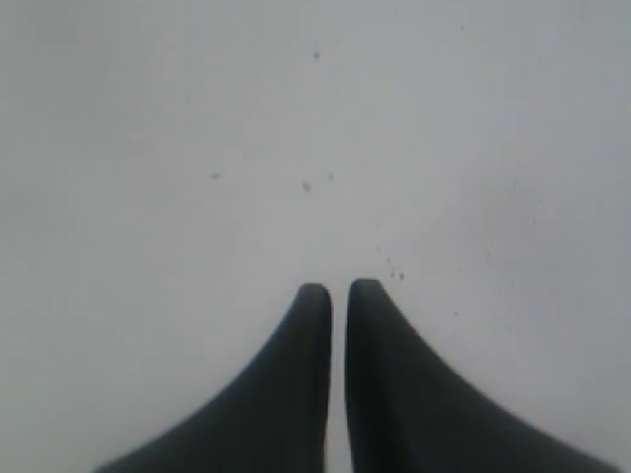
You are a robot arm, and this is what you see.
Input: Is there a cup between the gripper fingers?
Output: No, there is no cup between the fingers.
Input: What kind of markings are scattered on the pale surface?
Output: Small dark specks
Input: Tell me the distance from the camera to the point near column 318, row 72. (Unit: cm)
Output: 57.5 centimetres
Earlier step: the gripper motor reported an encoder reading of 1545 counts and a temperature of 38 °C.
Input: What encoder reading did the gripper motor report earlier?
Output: 1545 counts
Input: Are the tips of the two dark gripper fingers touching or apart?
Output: Slightly apart
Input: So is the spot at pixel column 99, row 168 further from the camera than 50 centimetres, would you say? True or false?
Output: true
